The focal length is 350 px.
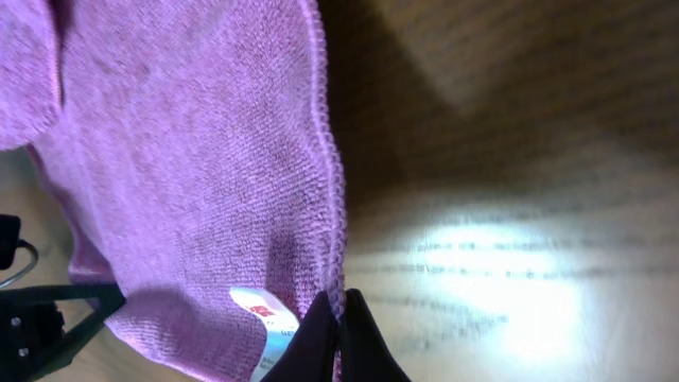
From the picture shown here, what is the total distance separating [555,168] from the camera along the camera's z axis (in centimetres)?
9.1

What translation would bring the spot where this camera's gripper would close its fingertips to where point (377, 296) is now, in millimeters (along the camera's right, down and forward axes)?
(17, 8, 44)

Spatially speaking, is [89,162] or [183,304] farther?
[89,162]

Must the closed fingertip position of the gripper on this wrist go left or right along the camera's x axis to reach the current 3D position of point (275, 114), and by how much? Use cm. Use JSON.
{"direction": "left", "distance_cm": 2.2}

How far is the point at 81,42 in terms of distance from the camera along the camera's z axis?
190mm

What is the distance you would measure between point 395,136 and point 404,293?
2.39 inches

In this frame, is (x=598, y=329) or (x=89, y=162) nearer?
(x=598, y=329)

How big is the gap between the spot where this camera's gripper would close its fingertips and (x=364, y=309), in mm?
18

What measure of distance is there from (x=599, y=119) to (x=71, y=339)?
32.4 centimetres

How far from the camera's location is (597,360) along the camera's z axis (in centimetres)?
10.3

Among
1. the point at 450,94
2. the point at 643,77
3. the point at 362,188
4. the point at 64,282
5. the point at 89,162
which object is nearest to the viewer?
the point at 643,77

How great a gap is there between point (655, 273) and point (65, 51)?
289mm

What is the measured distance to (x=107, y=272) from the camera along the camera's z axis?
25.7 centimetres

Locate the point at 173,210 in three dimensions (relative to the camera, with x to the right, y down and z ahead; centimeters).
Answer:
(-9.0, 1.2, 18.9)

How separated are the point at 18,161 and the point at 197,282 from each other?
0.805ft

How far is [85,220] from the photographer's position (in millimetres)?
261

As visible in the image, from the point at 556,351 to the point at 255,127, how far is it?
129mm

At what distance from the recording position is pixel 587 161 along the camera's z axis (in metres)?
0.09

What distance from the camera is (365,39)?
0.347ft

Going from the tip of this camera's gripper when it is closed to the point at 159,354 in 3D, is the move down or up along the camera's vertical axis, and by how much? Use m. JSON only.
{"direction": "down", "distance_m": 0.065}

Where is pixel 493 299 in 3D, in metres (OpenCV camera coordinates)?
(0.052, 0.037, 0.114)

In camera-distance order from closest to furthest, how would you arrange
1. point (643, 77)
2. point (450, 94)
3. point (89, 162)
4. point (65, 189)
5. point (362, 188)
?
point (643, 77), point (450, 94), point (362, 188), point (89, 162), point (65, 189)

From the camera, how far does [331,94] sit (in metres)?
0.12

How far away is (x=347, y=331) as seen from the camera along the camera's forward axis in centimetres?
6.9

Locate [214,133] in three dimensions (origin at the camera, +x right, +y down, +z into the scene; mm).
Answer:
(-53, -24, 149)

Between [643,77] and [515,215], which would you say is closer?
[643,77]

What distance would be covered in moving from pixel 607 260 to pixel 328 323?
78 millimetres
